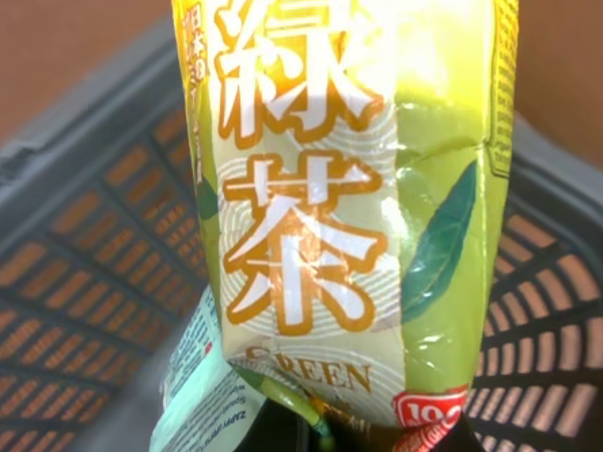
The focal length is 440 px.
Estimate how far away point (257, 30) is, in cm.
6.7
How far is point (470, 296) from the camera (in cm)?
6.7
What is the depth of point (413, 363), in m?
0.07
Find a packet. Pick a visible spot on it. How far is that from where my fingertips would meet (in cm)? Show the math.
Where the fingertips would meet: at (346, 380), depth: about 9.5 cm
Packet: at (351, 72), depth: about 6.4 cm
Ahead = object depth - fingertip depth = 6.4 - 9.5 = -3.1 cm
Right of the fingertips: about 0.1 cm
Down from the fingertips: about -5.6 cm
Distance = sqrt(ahead^2 + right^2 + down^2) = sqrt((-3.1)^2 + 0.1^2 + (-5.6)^2) = 6.4 cm
